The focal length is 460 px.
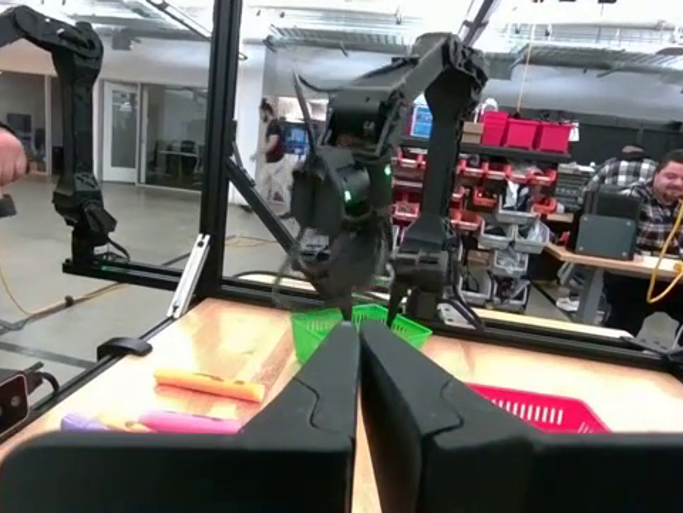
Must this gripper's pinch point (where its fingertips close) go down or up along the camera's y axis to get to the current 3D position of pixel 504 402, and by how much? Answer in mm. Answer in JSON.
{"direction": "down", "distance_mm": 120}

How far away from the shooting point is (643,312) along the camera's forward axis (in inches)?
87.12

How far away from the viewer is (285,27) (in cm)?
413.1

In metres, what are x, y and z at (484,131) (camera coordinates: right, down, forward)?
(0.610, -0.535, 2.031)

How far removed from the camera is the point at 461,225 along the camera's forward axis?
2075 mm

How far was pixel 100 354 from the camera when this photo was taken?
53.0 centimetres

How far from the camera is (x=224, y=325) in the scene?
66.2 centimetres

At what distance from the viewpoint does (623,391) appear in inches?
24.20

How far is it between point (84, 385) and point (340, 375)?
1.577ft

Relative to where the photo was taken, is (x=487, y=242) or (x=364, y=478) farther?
(x=487, y=242)

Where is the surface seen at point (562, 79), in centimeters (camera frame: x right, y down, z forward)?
(183.6, -147.7, 397.5)

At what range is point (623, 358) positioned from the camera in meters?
0.704

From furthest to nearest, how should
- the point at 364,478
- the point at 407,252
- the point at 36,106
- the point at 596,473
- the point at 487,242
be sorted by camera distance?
the point at 36,106 → the point at 487,242 → the point at 407,252 → the point at 364,478 → the point at 596,473

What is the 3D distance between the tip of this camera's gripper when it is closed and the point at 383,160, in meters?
0.385

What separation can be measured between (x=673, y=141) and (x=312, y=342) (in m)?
4.357

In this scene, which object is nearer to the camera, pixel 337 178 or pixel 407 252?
pixel 337 178

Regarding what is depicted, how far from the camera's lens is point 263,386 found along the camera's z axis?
509mm

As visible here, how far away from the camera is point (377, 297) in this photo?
0.816m

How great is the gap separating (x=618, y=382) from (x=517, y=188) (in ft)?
4.968

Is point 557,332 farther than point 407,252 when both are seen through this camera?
Yes

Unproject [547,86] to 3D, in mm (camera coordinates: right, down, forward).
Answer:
(1715, -1426, 3990)

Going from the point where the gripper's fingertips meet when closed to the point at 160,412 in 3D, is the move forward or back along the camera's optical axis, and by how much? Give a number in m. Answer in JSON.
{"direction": "forward", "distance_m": 0.303}

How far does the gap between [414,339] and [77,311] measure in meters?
2.437

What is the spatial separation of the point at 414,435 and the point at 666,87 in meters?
4.875

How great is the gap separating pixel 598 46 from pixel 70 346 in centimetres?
427.3

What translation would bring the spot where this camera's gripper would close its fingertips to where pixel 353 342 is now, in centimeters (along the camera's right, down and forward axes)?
(0.0, -0.2, -2.0)

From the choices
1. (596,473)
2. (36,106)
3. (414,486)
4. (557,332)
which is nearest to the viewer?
(596,473)
